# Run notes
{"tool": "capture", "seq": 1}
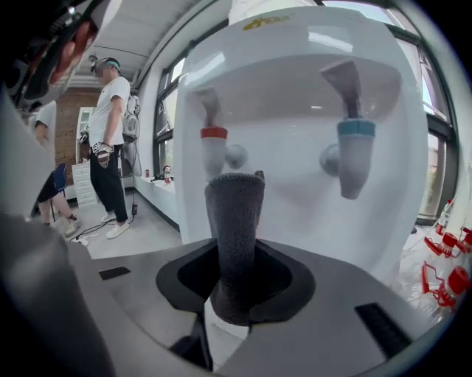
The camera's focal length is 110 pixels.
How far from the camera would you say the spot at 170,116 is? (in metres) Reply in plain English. In this image, the depth of the spot at 170,116 is roughly 1.46m.
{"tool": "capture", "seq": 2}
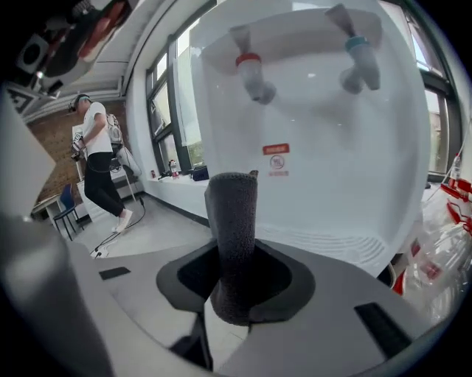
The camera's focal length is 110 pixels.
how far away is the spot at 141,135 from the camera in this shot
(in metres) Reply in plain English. The estimated depth of the spot at 141,135 from the camera is 1.49m.
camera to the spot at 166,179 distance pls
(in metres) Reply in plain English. The distance from the camera to the spot at 166,179 is 1.20m.
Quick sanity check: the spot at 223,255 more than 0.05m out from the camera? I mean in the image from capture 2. yes
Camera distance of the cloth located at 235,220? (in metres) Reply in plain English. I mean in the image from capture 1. The cloth located at 235,220 lies at roughly 0.08m from the camera.
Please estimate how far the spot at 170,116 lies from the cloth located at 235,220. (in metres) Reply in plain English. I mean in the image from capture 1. The segment joining the spot at 170,116 and the cloth located at 235,220 has a length of 2.08m.
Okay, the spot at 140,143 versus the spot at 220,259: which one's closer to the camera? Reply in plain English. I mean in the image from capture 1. Of the spot at 220,259 and the spot at 140,143, the one nearer the lens is the spot at 220,259.
